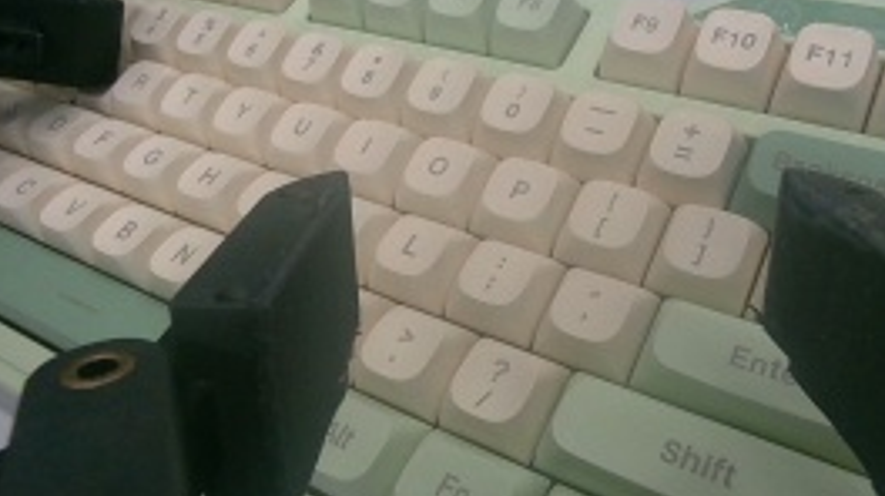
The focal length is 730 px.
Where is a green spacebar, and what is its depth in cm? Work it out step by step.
Position in the image: (65, 303)
Opposite edges: (19, 325), (55, 253)
Size in pixels = √((55 - 19)² + (325 - 253)²) = 80 px
Actual size ≈ 1.7 cm
Distance from the camera = focal length × actual size / size in pixels = 730 × 1.7 / 80 = 15.5 cm
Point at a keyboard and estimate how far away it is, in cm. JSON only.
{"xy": [588, 470], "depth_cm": 11.3}
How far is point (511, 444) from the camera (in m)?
0.119
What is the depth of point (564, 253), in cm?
13.8
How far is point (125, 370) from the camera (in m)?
0.066
